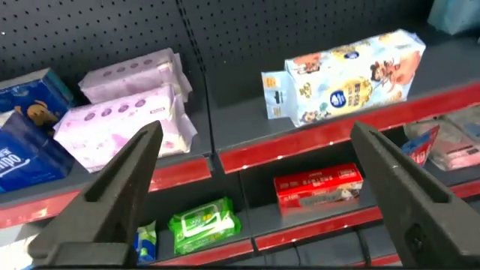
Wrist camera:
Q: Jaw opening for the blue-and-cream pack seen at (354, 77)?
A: 113mm
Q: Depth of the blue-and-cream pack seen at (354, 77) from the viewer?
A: 385mm
